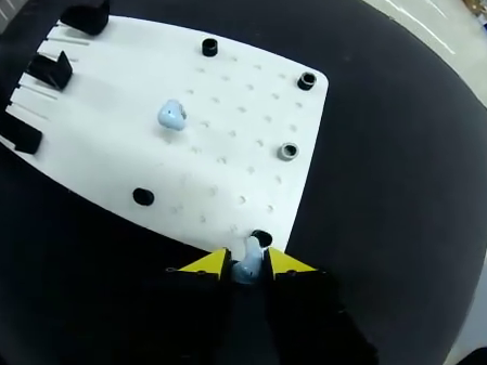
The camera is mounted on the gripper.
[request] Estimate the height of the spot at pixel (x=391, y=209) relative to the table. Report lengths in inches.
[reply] 0.0
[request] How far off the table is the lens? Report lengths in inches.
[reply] 6.2
